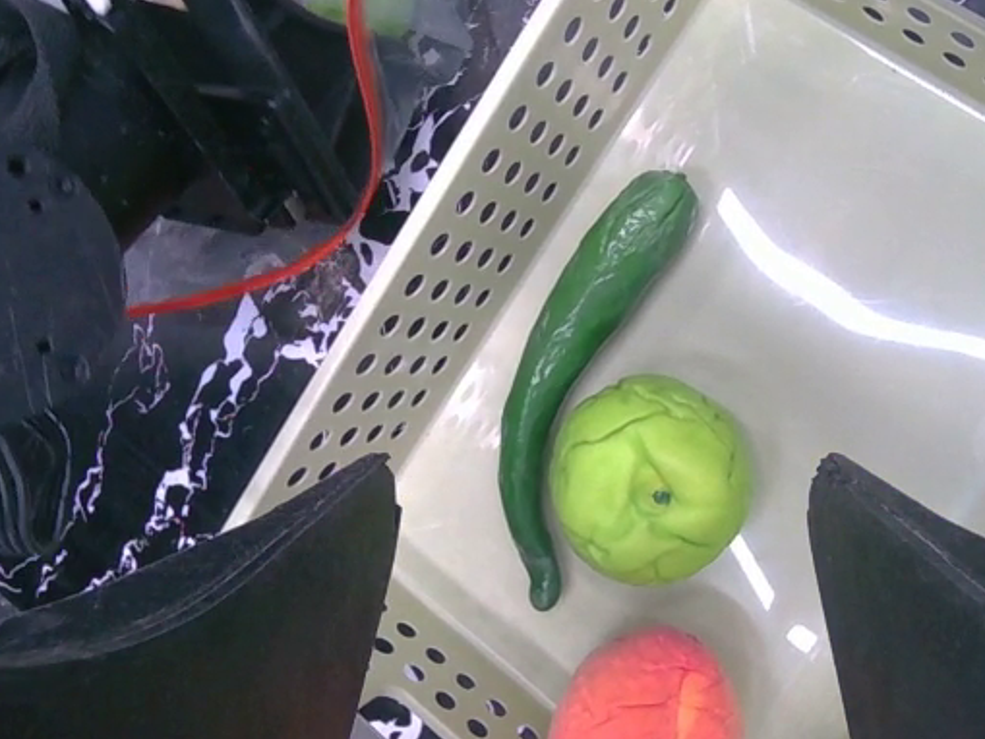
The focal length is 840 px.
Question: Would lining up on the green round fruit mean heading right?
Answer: yes

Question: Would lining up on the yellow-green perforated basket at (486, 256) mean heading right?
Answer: no

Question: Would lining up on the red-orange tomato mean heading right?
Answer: yes

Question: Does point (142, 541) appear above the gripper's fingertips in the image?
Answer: No.

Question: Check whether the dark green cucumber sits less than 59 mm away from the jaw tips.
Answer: no

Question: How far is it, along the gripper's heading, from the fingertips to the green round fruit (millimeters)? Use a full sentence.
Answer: The along-axis distance from the fingertips to the green round fruit works out to 49 mm.

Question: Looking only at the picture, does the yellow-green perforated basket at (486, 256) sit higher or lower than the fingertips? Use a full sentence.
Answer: The yellow-green perforated basket at (486, 256) is higher in the picture.

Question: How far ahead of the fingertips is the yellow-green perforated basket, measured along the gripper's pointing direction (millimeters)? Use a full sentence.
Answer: The remaining forward travel before the fingers are even with the yellow-green perforated basket is 132 mm.

